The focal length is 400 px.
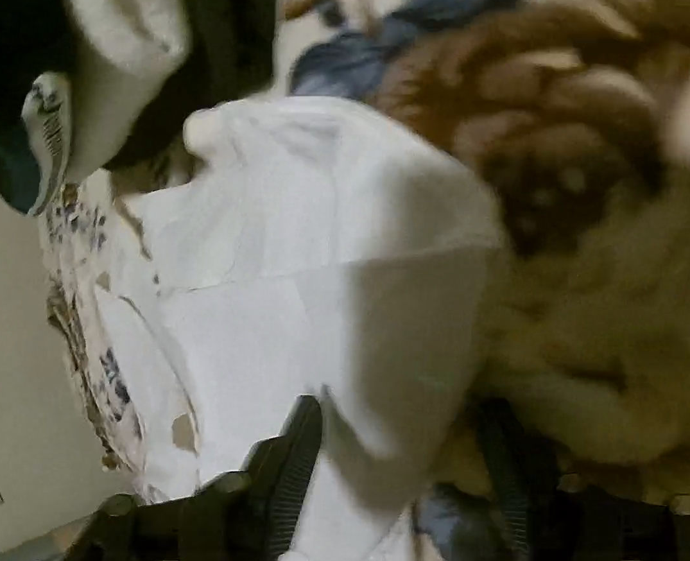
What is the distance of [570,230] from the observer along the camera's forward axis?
8.9 cm

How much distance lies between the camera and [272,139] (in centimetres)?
15.4

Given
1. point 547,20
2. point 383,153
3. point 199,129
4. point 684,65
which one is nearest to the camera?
point 684,65

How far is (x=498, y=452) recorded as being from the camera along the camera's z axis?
8.9cm

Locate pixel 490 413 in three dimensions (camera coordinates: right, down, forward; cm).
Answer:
(4.1, 3.8, 10.2)

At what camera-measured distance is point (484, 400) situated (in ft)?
0.363

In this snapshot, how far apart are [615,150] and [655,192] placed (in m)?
0.015

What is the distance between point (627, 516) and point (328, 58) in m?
0.178

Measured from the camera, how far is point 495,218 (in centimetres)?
10.3

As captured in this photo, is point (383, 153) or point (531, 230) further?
point (383, 153)

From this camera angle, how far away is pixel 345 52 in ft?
0.449

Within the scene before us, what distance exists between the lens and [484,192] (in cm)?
10.3

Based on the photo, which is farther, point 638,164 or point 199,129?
point 199,129

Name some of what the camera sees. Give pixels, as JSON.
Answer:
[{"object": "shirt", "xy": [337, 279]}]

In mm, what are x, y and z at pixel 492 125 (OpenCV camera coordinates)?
(40, -45, 100)

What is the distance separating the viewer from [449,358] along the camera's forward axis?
0.116 m

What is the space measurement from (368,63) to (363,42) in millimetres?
11

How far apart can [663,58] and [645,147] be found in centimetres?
2.6
